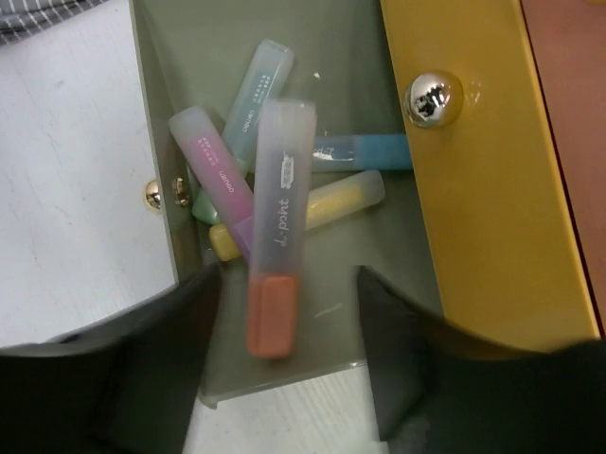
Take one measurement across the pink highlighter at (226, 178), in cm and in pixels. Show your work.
True size ≈ 2.3 cm
Edges: (205, 191), (240, 171)
Size in the image = √((240 − 205)² + (191 − 171)²) = 40 px
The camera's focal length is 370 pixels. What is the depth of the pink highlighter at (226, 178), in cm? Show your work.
Depth = focal length × true size / size in the image = 370 × 2.3 / 40 = 21.3 cm
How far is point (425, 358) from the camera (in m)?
0.065
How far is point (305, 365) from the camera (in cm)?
18.2
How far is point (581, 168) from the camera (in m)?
0.102
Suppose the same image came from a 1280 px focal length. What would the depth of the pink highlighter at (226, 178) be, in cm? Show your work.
Depth = focal length × true size / size in the image = 1280 × 2.3 / 40 = 73.6 cm
